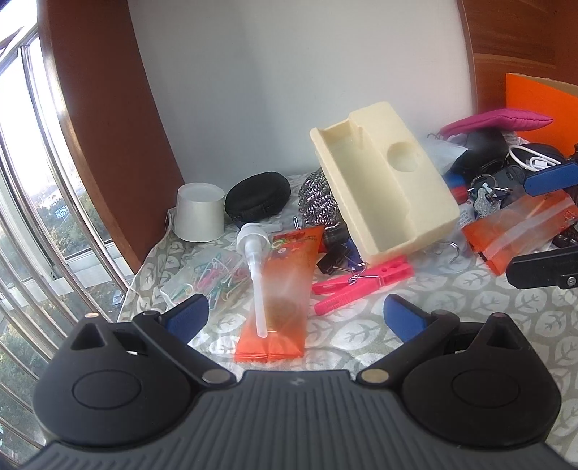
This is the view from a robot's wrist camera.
[request] how far is pixel x=319, y=447 from pixel x=250, y=382 in real life
Answer in cm. Format: JSON
[reply] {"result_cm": 2.7}
[request] Need depth of pixel x=421, y=349 from the camera. Answer in cm. Format: JSON
[reply] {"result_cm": 7.5}
[request] What depth does the camera see pixel x=480, y=94 at (cm)? Format: JSON
[reply] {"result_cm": 30.5}
[request] How much is the distance from pixel x=117, y=331 to pixel x=480, y=94 (cm)? Format: JSON
[reply] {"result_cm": 48.9}
[request] What depth does the camera see pixel x=250, y=382 at (cm)? Format: JSON
[reply] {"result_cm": 6.3}
